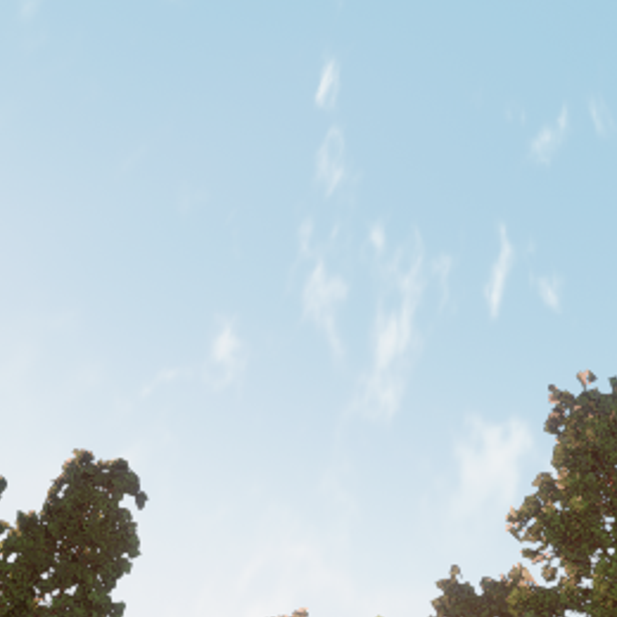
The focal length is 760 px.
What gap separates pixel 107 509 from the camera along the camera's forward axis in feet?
161

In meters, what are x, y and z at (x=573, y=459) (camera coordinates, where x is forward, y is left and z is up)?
(56.83, -21.04, -12.00)

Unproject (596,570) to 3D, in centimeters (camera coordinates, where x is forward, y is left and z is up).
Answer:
(4275, -1777, -1627)

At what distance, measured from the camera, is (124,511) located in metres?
50.7

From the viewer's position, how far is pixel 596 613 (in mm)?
44019

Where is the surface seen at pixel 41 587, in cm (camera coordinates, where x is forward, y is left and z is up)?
(4269, 1395, -1534)

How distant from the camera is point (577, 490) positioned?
56218 mm

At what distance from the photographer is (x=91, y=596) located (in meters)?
43.5

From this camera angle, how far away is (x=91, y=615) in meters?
42.1

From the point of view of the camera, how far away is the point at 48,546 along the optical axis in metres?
46.8

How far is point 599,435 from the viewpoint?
184 ft

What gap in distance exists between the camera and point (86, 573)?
1761 inches
